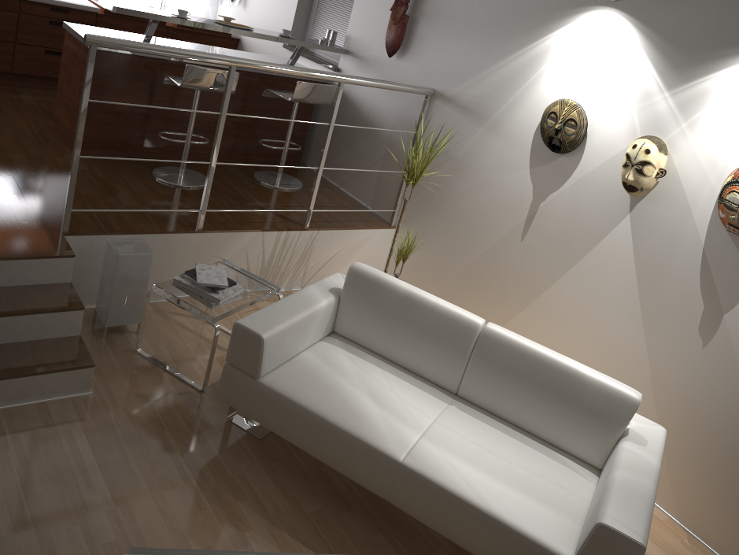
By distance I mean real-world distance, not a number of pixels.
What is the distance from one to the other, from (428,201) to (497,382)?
186 centimetres

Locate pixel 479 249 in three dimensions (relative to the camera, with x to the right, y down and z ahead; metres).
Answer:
(0.71, -0.18, 4.44)

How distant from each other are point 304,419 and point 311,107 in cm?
334

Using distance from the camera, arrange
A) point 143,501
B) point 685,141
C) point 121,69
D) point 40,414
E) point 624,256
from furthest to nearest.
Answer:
point 121,69 > point 624,256 > point 685,141 > point 40,414 > point 143,501

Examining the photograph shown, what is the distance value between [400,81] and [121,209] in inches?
84.4

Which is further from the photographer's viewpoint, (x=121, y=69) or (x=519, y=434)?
(x=121, y=69)

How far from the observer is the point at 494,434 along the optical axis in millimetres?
3103

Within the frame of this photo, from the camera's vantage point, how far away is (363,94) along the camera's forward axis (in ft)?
17.2

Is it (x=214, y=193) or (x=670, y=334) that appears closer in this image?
(x=670, y=334)

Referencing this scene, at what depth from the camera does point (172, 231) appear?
13.1 ft

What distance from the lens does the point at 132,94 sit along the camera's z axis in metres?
4.74

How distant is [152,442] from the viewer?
123 inches

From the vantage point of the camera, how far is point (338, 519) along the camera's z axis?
3.01 metres

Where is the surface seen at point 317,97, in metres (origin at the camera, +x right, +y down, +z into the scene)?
(-0.38, -1.31, 4.92)

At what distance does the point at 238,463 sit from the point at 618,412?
64.6 inches

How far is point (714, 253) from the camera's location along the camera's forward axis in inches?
129

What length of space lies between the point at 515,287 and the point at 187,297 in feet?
6.36

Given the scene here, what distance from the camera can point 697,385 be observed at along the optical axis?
11.2ft

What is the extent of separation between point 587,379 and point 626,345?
28.9 inches

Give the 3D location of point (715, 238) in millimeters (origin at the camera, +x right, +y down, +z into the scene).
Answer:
(1646, -182, 3261)

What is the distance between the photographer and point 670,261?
3449 mm

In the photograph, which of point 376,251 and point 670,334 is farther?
point 376,251

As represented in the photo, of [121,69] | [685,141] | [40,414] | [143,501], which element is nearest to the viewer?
[143,501]
